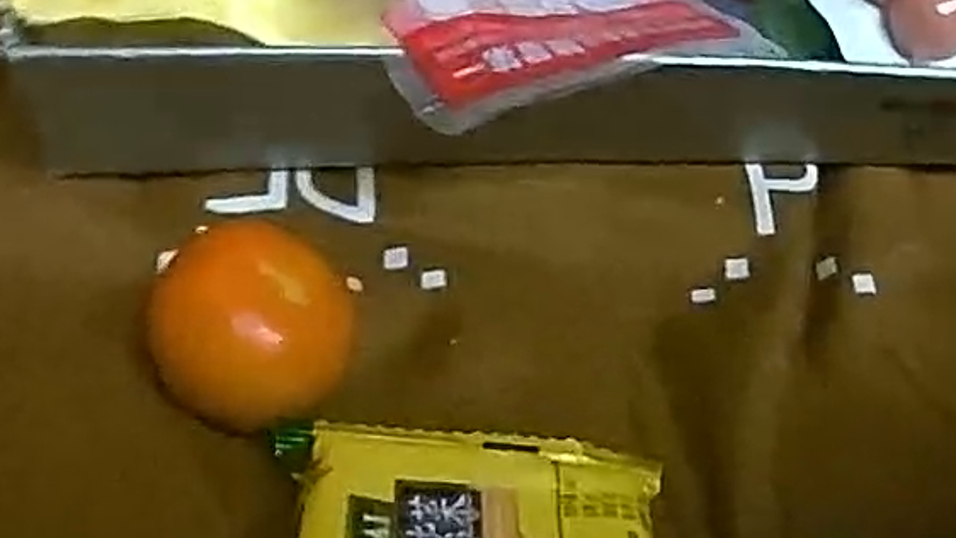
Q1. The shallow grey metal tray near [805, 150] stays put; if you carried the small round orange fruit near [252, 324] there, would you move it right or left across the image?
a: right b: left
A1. a

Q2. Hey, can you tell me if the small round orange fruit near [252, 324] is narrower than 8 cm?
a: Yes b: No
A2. a

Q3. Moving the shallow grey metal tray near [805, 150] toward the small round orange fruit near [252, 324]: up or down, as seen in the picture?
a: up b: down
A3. b

